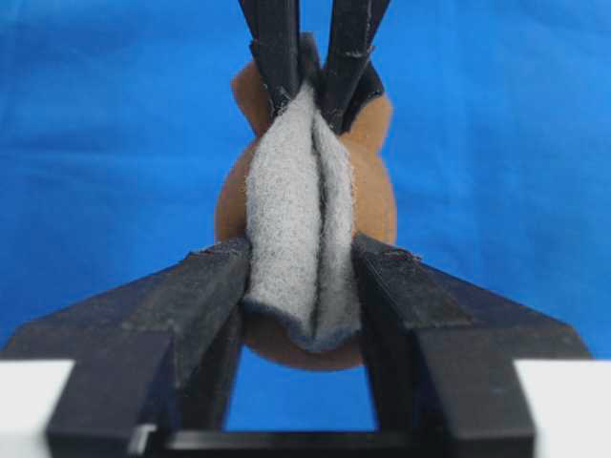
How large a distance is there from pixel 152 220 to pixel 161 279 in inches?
8.77

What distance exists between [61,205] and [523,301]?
295 mm

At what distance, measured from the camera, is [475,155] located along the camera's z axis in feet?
1.164

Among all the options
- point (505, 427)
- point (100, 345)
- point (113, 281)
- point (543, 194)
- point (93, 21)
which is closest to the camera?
point (505, 427)

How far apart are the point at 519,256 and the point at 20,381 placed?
293mm

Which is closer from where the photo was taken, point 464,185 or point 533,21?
point 464,185

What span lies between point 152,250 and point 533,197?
0.709 feet

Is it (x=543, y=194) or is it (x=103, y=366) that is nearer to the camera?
(x=103, y=366)

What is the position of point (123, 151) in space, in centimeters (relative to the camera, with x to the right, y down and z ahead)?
(-10.0, -4.3, 35.6)

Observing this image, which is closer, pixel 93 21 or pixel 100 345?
pixel 100 345

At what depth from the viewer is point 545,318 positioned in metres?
0.100

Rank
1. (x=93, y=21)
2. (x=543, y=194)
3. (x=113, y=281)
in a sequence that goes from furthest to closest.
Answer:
(x=93, y=21), (x=543, y=194), (x=113, y=281)

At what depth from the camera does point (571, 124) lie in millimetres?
362

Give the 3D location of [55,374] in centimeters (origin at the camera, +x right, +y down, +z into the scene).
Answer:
(-3.6, 2.2, 9.1)

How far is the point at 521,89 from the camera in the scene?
372 millimetres

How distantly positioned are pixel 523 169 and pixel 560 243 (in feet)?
0.158

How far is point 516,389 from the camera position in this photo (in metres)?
0.087

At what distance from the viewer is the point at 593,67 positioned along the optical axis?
377 millimetres

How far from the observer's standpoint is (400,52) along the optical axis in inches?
14.98

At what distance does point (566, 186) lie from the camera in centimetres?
34.7

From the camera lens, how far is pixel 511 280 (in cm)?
11.8

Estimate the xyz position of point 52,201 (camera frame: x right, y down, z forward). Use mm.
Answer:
(-138, -13, 344)
